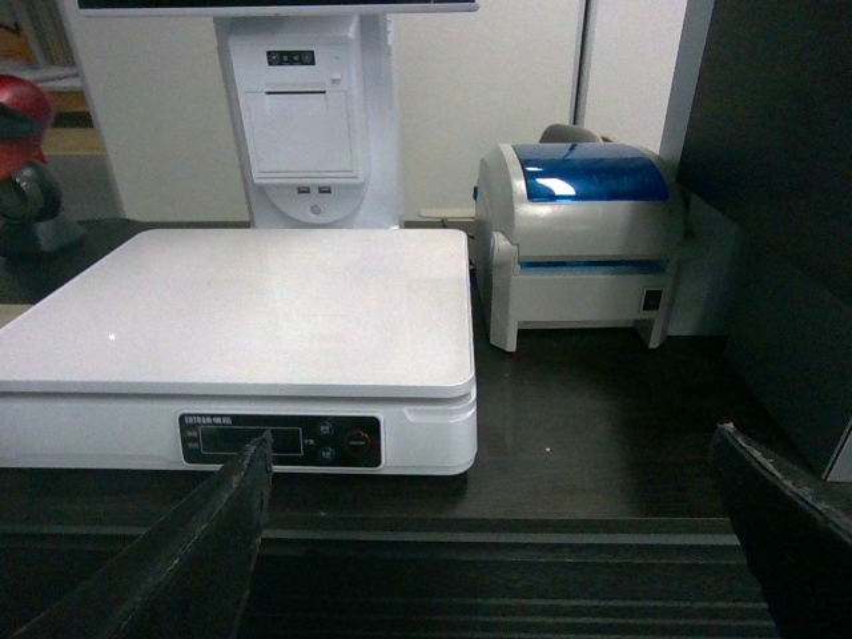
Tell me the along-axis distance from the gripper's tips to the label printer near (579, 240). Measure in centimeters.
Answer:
37.4
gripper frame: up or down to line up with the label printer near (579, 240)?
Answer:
down
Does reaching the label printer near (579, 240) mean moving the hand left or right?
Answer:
right
